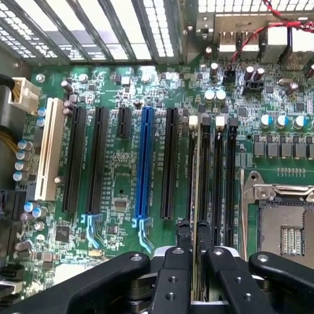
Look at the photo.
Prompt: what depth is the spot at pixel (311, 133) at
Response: It's 197 millimetres away.

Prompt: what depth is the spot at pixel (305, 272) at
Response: It's 87 millimetres away.

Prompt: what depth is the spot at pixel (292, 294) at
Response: It's 86 millimetres away.

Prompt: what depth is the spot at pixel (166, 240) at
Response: It's 202 millimetres away.

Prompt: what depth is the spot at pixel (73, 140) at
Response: It's 220 millimetres away.

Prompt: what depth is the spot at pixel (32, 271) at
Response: It's 217 millimetres away.

